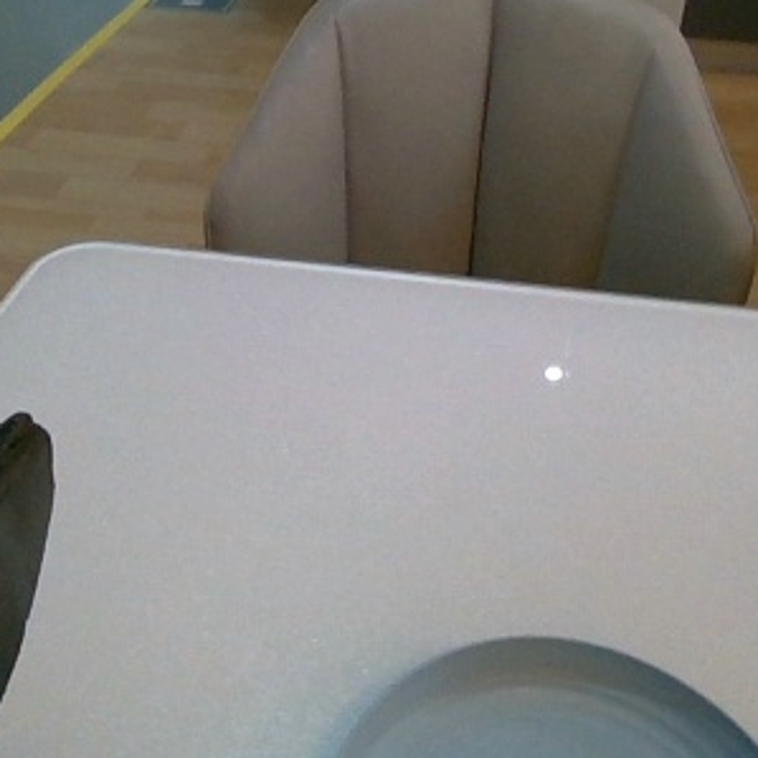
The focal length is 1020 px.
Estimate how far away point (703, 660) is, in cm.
49.4
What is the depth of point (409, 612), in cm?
52.4
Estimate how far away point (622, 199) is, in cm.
88.4
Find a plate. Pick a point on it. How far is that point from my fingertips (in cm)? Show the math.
Where the fingertips would meet: at (457, 458), depth ≈ 10.2 cm
Plate: at (526, 736), depth ≈ 44.9 cm
Forward = object depth - fingertip depth = 44.9 - 10.2 = 34.7 cm
Right of the fingertips ≈ 6.1 cm
Down from the fingertips ≈ 19.8 cm
Straight-line distance = sqrt(forward^2 + right^2 + down^2) = sqrt(34.7^2 + 6.1^2 + 19.8^2) = 40.4 cm
